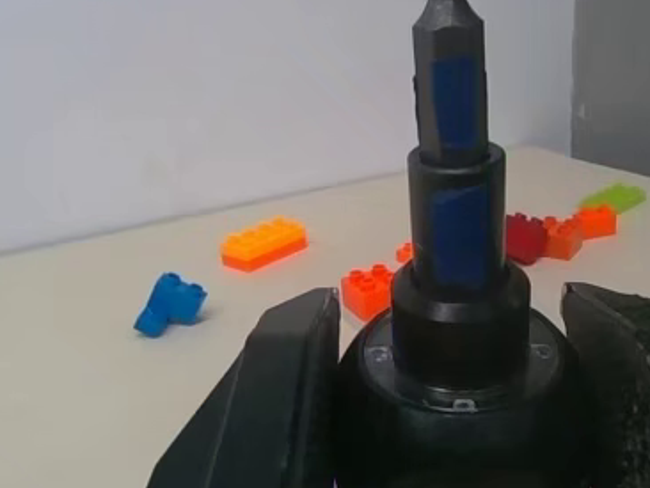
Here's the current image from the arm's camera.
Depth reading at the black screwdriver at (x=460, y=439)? Roughly 75 millimetres.
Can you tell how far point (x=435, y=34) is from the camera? It's about 70 millimetres away.
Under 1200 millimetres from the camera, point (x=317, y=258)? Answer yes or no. Yes
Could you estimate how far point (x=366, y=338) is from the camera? 90 millimetres.
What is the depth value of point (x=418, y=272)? The depth is 79 millimetres.
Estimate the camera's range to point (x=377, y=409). About 80 millimetres.
